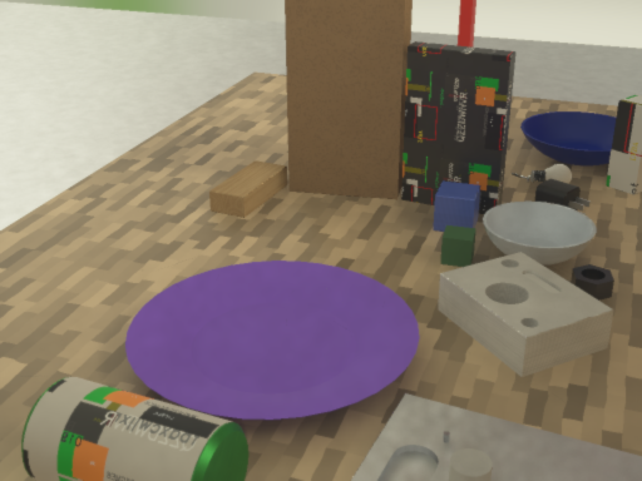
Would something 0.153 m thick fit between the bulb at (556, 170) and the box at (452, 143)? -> No
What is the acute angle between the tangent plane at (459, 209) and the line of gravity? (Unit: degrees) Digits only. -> 0
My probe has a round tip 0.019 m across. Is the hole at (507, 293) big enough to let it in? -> Yes
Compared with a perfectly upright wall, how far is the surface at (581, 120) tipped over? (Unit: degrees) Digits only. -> 37
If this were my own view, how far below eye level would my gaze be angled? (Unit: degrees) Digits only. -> 26
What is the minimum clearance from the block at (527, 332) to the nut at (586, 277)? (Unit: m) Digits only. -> 0.033
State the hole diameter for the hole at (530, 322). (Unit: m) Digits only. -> 0.013
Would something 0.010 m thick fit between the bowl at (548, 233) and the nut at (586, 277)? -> Yes
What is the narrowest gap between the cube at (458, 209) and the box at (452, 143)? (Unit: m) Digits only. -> 0.015
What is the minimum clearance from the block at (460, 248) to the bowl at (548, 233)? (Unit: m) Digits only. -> 0.008
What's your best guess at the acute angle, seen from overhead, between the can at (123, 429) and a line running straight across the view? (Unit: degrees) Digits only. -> 24
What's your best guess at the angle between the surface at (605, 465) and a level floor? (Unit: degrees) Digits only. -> 0
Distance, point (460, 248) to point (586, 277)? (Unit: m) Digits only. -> 0.113
